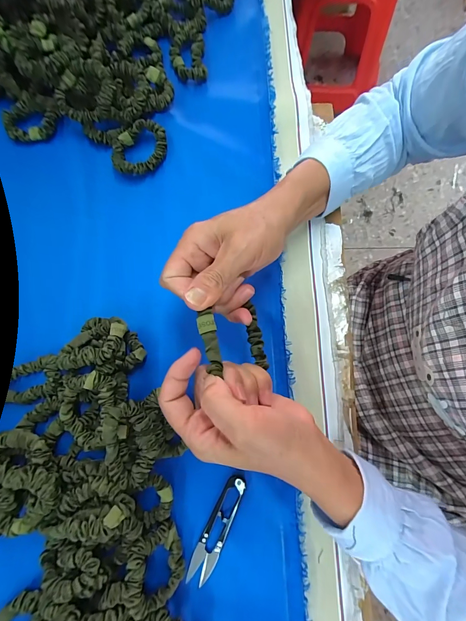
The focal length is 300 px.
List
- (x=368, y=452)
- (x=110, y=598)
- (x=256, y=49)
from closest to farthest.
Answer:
(x=110, y=598)
(x=368, y=452)
(x=256, y=49)

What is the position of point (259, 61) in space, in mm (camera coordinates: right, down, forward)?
(35, -332, 399)

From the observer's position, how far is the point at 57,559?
0.256 metres

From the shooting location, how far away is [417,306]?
0.951 feet

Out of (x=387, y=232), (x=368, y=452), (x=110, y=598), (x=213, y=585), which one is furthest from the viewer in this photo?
(x=387, y=232)

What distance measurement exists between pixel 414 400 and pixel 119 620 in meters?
0.349

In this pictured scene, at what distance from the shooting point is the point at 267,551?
27.8 centimetres

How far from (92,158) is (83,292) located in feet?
0.574

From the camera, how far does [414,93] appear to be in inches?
11.13

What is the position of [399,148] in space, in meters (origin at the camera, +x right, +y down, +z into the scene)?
(0.178, -0.173, 0.321)

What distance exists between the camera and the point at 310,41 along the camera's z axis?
118.1 cm

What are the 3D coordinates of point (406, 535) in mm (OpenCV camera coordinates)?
(119, 154, 202)

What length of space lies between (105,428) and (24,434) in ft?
0.243

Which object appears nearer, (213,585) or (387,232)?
(213,585)

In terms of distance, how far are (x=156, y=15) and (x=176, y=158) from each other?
0.211m

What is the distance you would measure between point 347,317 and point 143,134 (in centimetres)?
33.7

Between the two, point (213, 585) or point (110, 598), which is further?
point (213, 585)

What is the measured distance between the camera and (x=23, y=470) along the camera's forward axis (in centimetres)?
23.8

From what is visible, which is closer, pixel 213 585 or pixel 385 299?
pixel 213 585

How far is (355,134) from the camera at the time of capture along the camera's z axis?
298 millimetres

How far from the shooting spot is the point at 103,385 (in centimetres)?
28.1

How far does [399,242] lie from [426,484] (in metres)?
0.988

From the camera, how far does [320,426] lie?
0.962 feet
